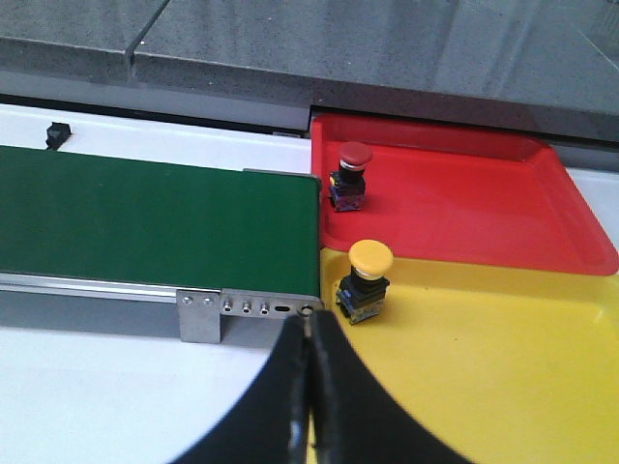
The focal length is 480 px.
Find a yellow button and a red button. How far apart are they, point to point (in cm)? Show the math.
Yellow button: at (370, 256), depth: about 39.8 cm
Red button: at (355, 154), depth: about 50.3 cm
Offset across the image: about 10.0 cm
Depth offset = 50.3 - 39.8 = 10.5 cm
Total distance = sqrt(offset across the image^2 + depth offset^2) = sqrt(10.0^2 + 10.5^2) = 14.5 cm
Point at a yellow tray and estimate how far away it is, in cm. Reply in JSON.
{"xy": [499, 357], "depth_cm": 42.7}
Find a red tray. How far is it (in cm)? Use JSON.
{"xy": [456, 193], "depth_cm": 59.4}
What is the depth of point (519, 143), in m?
0.64
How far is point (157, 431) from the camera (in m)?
0.35
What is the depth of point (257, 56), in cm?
60.0
